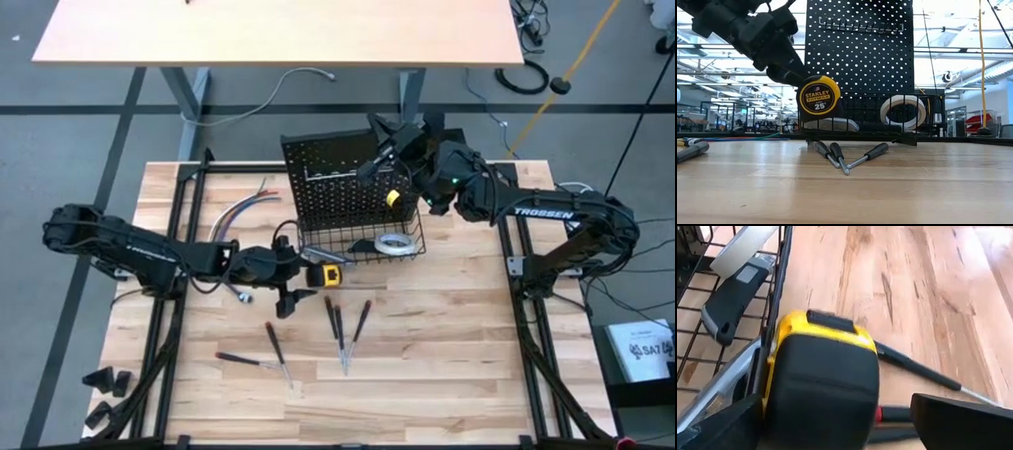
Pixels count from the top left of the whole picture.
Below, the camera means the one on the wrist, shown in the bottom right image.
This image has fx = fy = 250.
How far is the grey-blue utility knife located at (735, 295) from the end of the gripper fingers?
7.3 in
